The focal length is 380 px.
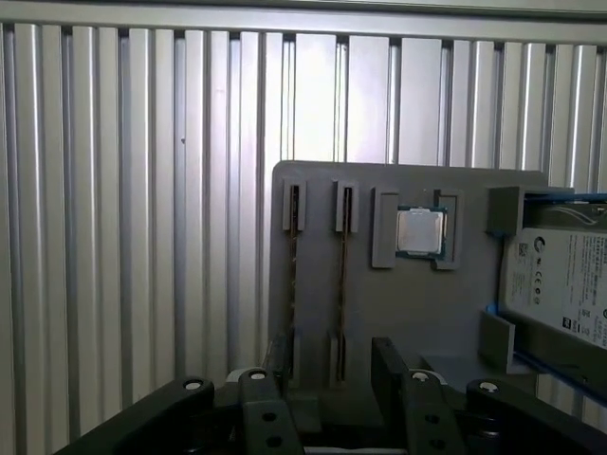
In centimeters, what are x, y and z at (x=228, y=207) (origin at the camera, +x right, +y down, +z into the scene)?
(-5.6, -1.8, 27.8)

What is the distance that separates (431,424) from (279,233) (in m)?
0.198

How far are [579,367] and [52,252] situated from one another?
1.146 feet

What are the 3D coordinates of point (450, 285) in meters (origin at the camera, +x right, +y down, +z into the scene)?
(0.110, 0.040, 0.279)

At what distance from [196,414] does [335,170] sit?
203mm

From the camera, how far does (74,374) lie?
28.2cm

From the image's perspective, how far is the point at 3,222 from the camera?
27.2 cm

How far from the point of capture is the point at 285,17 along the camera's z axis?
0.270 m

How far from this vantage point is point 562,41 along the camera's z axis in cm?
27.9

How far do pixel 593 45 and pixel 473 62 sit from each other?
93 mm

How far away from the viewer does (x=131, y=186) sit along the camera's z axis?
27.4cm

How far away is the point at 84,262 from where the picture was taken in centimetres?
27.6

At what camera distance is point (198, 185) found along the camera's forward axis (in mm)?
276

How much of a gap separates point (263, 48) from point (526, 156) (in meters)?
0.214

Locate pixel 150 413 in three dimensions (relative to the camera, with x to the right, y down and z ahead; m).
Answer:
(-0.037, 0.043, 0.088)

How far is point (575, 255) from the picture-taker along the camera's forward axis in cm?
20.7

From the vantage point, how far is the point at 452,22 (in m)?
0.275

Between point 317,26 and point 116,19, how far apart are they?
144 mm
